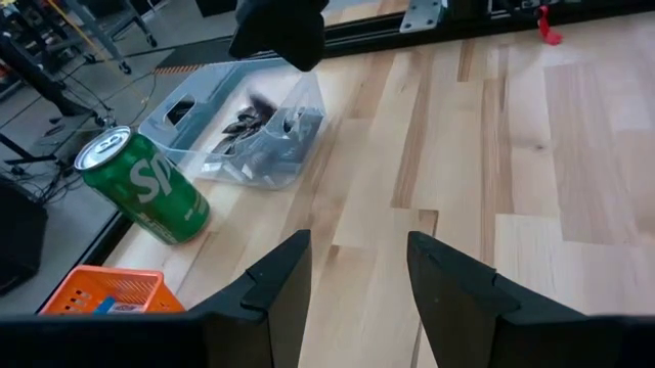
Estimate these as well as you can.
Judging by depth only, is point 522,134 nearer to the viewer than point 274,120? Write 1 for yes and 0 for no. 1
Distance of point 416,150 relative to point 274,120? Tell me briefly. It comes to 152 mm.
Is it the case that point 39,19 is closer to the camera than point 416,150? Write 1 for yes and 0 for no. 0
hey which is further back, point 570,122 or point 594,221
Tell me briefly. The more distant is point 570,122.
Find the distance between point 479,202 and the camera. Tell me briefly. I'd estimate 273 mm.
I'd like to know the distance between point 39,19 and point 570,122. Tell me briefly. Best guess: 4874 mm.
